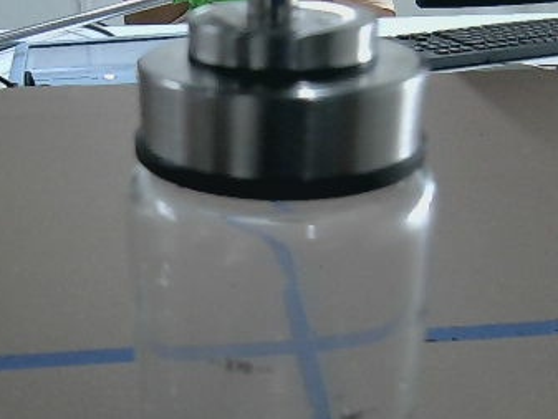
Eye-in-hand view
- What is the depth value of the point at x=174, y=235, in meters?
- Looks like 0.145 m.
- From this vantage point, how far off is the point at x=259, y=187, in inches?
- Around 5.2 in.
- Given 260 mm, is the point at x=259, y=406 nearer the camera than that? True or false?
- True.
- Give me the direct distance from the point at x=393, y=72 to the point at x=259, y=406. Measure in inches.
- Around 3.1 in, point to point.
